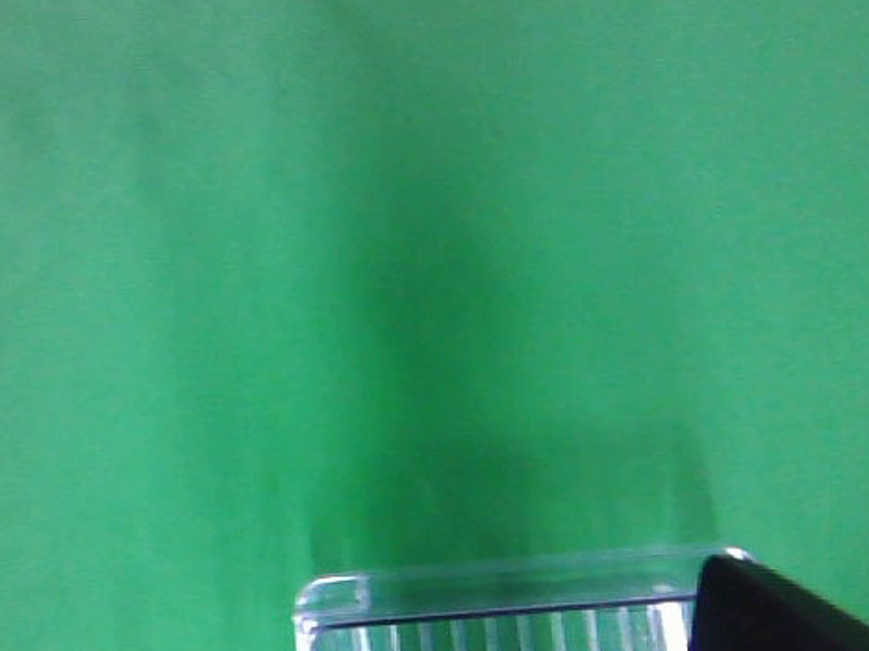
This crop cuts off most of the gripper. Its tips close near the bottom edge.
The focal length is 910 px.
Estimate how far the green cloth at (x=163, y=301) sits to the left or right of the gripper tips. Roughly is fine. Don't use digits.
Left fifty-two millimetres.
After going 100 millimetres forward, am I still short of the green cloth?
Yes.
